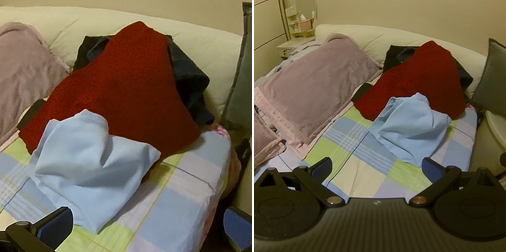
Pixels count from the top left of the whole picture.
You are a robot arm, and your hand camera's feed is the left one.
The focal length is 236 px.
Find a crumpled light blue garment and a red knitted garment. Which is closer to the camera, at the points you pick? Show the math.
Crumpled light blue garment: at (93, 166), depth ≈ 47.0 cm
Red knitted garment: at (121, 89), depth ≈ 57.7 cm
Comparison: 47.0 < 57.7
Answer: crumpled light blue garment
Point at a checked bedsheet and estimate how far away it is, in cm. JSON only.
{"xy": [163, 211], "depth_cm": 55.9}
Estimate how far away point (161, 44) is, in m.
0.580
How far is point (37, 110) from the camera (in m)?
0.723
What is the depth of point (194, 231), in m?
0.534
